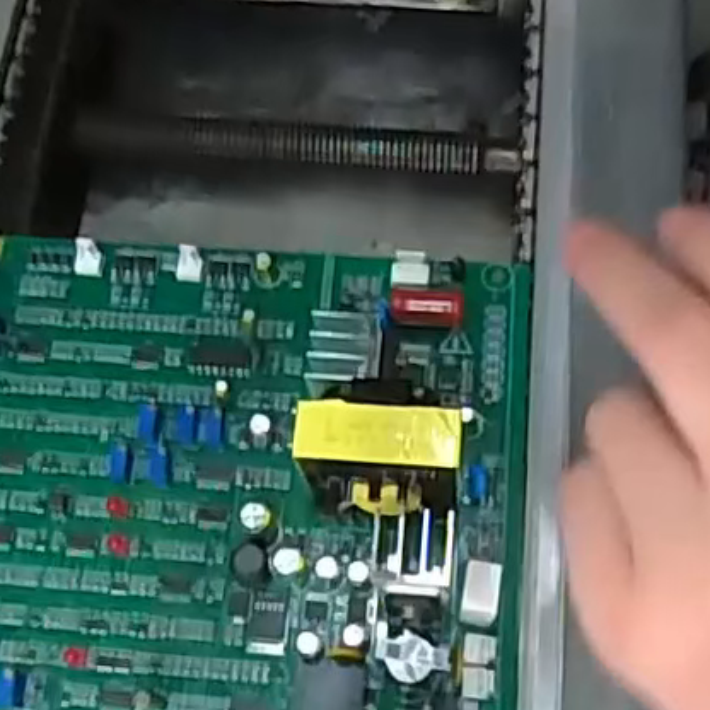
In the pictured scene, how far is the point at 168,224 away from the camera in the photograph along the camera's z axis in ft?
1.548

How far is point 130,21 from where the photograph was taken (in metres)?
0.480

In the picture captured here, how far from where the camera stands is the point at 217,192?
0.474m

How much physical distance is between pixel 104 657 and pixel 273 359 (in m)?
0.102

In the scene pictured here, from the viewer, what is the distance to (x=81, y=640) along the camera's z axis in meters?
0.293

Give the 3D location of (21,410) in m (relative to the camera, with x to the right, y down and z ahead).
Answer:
(-0.104, 0.018, 0.322)

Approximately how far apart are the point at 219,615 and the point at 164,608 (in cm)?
1.6

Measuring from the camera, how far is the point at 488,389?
0.319 metres

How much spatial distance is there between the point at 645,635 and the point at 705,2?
0.683 m

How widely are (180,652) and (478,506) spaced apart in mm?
96

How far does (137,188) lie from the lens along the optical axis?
473mm

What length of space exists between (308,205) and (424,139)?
66mm

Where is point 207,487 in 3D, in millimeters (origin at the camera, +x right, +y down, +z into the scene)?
(-45, 40, 310)

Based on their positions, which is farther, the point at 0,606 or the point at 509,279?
the point at 509,279

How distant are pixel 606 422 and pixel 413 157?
0.813 ft

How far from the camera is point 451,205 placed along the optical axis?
0.462 metres

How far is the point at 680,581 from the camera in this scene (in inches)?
7.54

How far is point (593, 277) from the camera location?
0.213 meters

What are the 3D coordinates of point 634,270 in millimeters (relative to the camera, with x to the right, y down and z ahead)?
(55, -17, 204)
